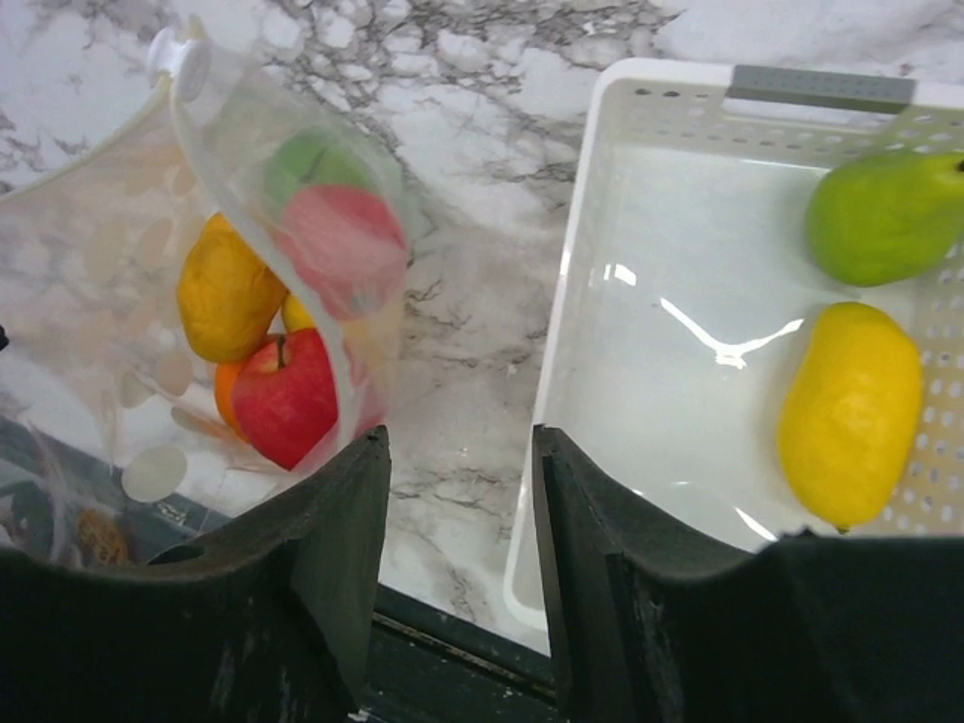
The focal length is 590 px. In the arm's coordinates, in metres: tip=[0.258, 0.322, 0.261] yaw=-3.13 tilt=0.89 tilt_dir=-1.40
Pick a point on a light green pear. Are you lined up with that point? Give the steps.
Light green pear: pixel (884, 214)
Going straight down, the gripper lands at: (541, 404)
Error right in the picture ≈ 0.167 m
Error up in the picture ≈ 0.089 m
Picture right, in the arm's axes = (cos(yaw), sin(yaw)) = (cos(-3.13), sin(-3.13)) = (-1.000, -0.012)
Picture up, in the arm's axes = (-sin(yaw), cos(yaw)) = (0.012, -1.000)
Move = error right × picture right + error up × picture up = 0.167 × (-1.000, -0.012) + 0.089 × (0.012, -1.000) = (-0.166, -0.091) m
Target = tip + move = (0.258, 0.322) + (-0.166, -0.091) = (0.092, 0.231) m
Distance to move = √((-0.166)² + (-0.091)²) = 0.189 m
Lined up (within 0.02 m)? 0.189 ≥ 0.02, so no
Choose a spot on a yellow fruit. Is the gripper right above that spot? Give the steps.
Yellow fruit: pixel (851, 407)
Going straight down, the gripper lands at: (541, 404)
Error right in the picture ≈ 0.157 m
Error up in the picture ≈ -0.005 m
Picture right, in the arm's axes = (cos(yaw), sin(yaw)) = (cos(-3.13), sin(-3.13)) = (-1.000, -0.012)
Picture up, in the arm's axes = (-sin(yaw), cos(yaw)) = (0.012, -1.000)
Move = error right × picture right + error up × picture up = 0.157 × (-1.000, -0.012) + (-0.005) × (0.012, -1.000) = (-0.157, 0.003) m
Target = tip + move = (0.258, 0.322) + (-0.157, 0.003) = (0.101, 0.325) m
Distance to move = √((-0.157)² + 0.003²) = 0.157 m
Lined up (within 0.02 m)? 0.157 ≥ 0.02, so no
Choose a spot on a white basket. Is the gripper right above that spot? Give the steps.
White basket: pixel (690, 289)
Going straight down, the gripper lands at: (541, 404)
Error right in the picture ≈ 0.085 m
Error up in the picture ≈ 0.065 m
Picture right, in the arm's axes = (cos(yaw), sin(yaw)) = (cos(-3.13), sin(-3.13)) = (-1.000, -0.012)
Picture up, in the arm's axes = (-sin(yaw), cos(yaw)) = (0.012, -1.000)
Move = error right × picture right + error up × picture up = 0.085 × (-1.000, -0.012) + 0.065 × (0.012, -1.000) = (-0.084, -0.066) m
Target = tip + move = (0.258, 0.322) + (-0.084, -0.066) = (0.174, 0.256) m
Distance to move = √((-0.084)² + (-0.066)²) = 0.107 m
Lined up (within 0.02 m)? 0.107 ≥ 0.02, so no
